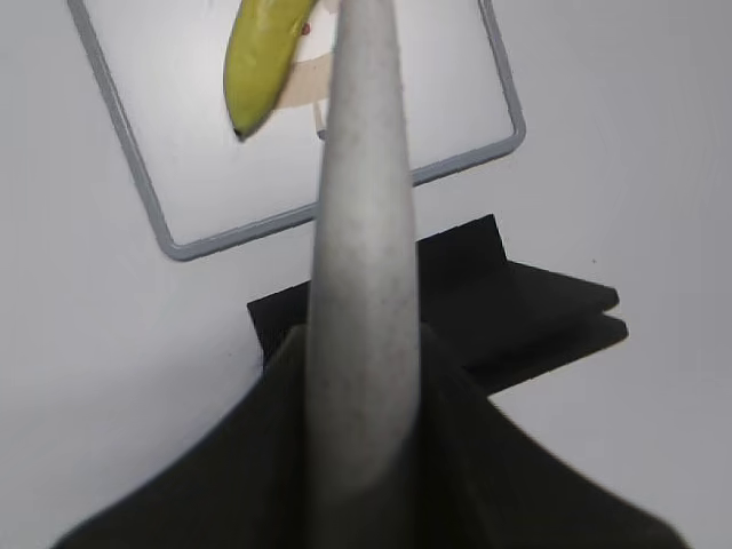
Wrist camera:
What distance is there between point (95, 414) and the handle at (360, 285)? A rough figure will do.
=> ~291 millimeters
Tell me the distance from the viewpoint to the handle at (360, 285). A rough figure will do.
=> ~87 millimeters
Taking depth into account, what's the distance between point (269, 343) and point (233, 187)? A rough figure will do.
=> ~92 millimeters
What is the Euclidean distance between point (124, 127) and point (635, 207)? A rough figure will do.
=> ~306 millimeters
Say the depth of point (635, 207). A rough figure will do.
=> ~355 millimeters
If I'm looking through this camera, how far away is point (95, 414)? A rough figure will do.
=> ~320 millimeters
